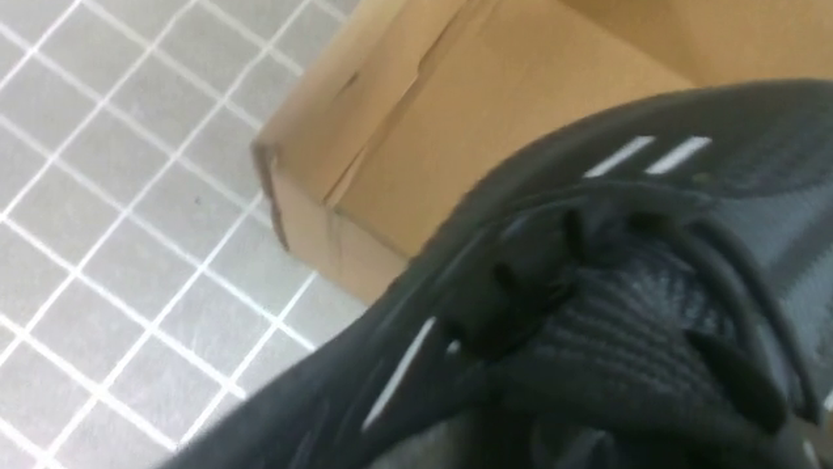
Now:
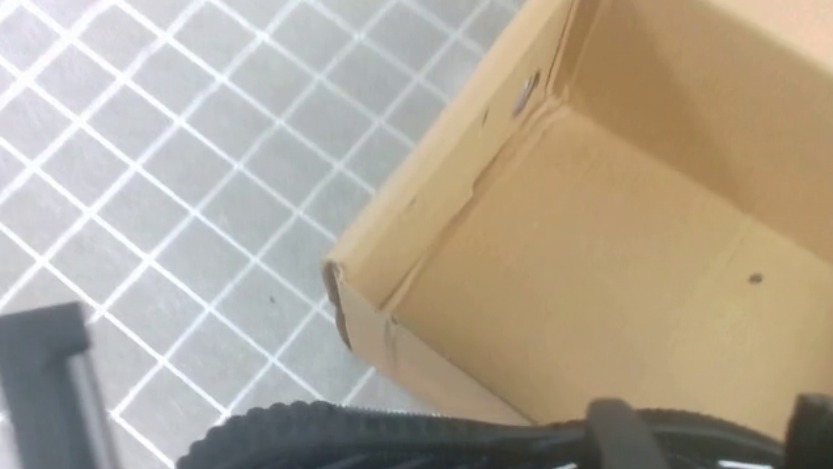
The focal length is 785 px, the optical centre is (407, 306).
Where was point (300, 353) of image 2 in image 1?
[232, 259]
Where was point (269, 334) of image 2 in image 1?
[195, 239]
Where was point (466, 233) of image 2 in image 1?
[413, 121]
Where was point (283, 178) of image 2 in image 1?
[203, 62]
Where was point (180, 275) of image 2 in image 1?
[90, 175]
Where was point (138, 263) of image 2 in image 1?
[41, 163]
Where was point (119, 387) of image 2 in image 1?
[27, 302]
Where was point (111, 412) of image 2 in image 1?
[21, 330]
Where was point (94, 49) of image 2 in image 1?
out of view
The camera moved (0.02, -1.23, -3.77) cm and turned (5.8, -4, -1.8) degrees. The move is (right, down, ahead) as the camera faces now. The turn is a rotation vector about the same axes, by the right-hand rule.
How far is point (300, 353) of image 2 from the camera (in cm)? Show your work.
Match in image 1: (232, 259)
Lens distortion: small
With the camera's turn undone = (232, 259) rotated by (-5.8, 4, 1.8) degrees = (289, 334)
Shift in y = 334 - 353 = -19 px
Pixels from centre = 334 - 306 = 28 px
Depth = (focal length * move down - pixels from centre * move ahead) / shift = (785 * (-1.23) - 28 * (-3.77)) / (-19) = (-965.55 - (-105.56)) / (-19) = -859.99 / (-19) = 45.3 cm
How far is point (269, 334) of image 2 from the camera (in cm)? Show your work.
Match in image 1: (195, 239)
Lens distortion: small
With the camera's turn undone = (195, 239) rotated by (-5.8, 4, 1.8) degrees = (254, 313)
Shift in y = 313 - 334 = -21 px
Pixels from centre = 313 - 306 = 7 px
Depth = (focal length * move down - pixels from centre * move ahead) / shift = (785 * (-1.23) - 7 * (-3.77)) / (-21) = (-965.55 - (-26.39)) / (-21) = -939.16 / (-21) = 44.7 cm
